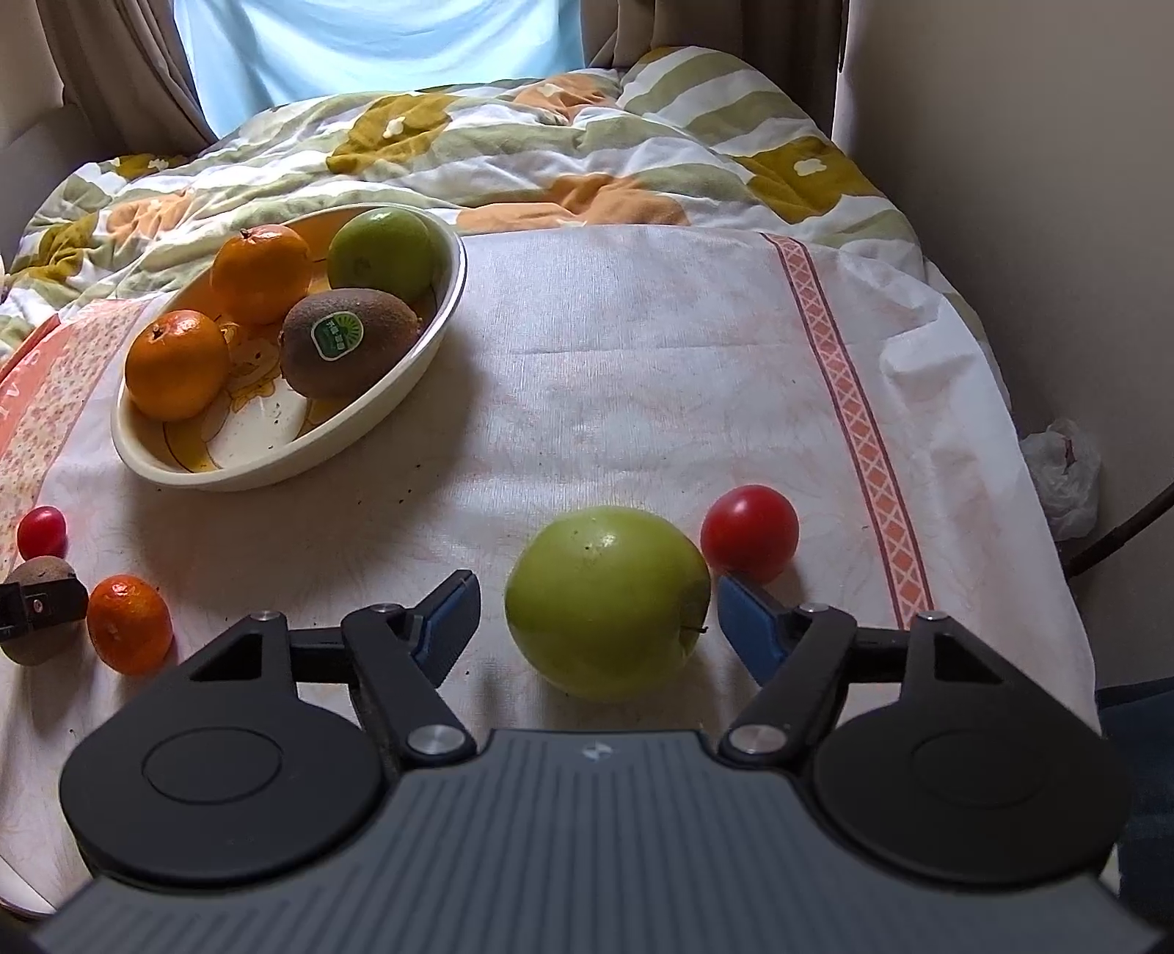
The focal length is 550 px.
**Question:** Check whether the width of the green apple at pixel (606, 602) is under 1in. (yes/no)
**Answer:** No.

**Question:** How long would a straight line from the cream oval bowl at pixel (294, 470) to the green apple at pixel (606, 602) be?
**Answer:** 5.6in.

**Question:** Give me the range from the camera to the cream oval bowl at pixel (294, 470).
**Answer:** 7.4in.

